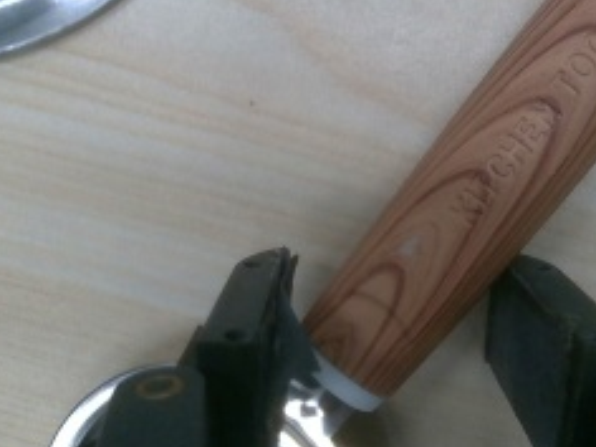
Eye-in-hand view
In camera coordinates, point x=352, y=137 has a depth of 11.4 cm.
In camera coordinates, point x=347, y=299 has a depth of 9.5 cm.
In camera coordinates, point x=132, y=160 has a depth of 12.4 cm.
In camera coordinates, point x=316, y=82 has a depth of 11.4 cm.
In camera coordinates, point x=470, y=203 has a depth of 9.5 cm.
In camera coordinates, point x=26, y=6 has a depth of 12.3 cm.
